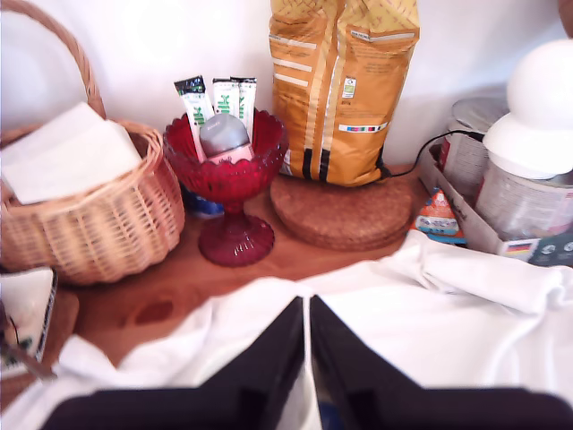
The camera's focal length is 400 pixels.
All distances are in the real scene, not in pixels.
(1) How far is the spot at column 121, row 72 from the spot at column 444, row 219? Tell me briefly.
Solution: Roughly 46.0 cm.
(2) Distance between the spot at column 150, row 164 and the spot at column 78, row 327 please
Tell me briefly.
Solution: Roughly 19.3 cm.
(3) How far does the camera sit from the spot at column 121, row 72? Answer in a sentence.
Solution: It's 52.7 cm away.
(4) What's the distance to the spot at column 78, row 327 from the camera position? Tell me briefly.
Solution: 43.9 cm, roughly.
(5) depth of the spot at column 150, row 164
Tell me briefly.
Solution: About 45.7 cm.
(6) the spot at column 444, row 219 vs the spot at column 474, row 341, which is further away
Answer in a sentence.
Solution: The spot at column 444, row 219 sits farther back.
(7) Depth reading at the spot at column 519, row 225? Tell me briefly.
Solution: 45.3 cm.
(8) Distance of the spot at column 242, row 300 from the lens? Tell me briefly.
Solution: Somewhere near 44.3 cm.
